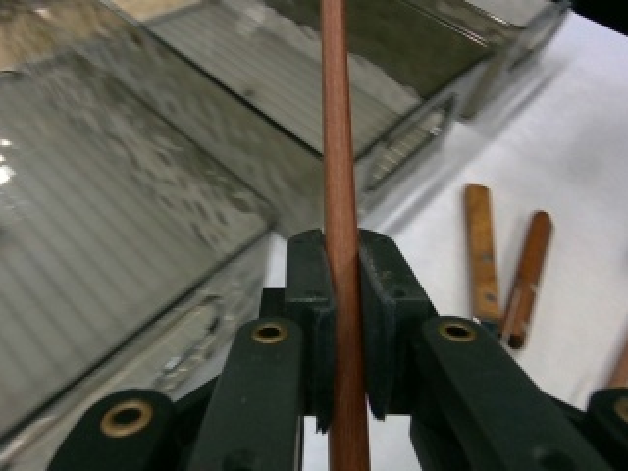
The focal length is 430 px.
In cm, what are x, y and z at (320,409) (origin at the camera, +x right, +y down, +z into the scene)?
(0.1, 3.2, 7.7)

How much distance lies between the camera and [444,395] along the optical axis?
6.1cm

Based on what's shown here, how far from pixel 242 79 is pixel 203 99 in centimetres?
11.9

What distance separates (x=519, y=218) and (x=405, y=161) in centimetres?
9.3

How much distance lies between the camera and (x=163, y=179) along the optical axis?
21.5 centimetres

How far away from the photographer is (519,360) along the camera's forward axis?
0.222 m

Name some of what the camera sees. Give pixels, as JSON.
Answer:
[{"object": "long brown chopstick", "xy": [338, 138]}]

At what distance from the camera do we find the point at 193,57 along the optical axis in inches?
12.99

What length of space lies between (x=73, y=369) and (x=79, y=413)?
0.072 m

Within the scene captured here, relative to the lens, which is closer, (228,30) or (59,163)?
(59,163)

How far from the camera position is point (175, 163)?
19.7 centimetres

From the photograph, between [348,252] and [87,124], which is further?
[87,124]

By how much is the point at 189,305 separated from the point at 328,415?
7.5 cm

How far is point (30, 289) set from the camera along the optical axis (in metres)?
0.202

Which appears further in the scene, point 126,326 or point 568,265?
point 568,265

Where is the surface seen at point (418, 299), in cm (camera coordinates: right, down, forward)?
(1.9, 1.2, 7.7)

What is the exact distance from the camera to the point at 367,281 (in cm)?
8.8

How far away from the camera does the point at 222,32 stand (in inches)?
14.04
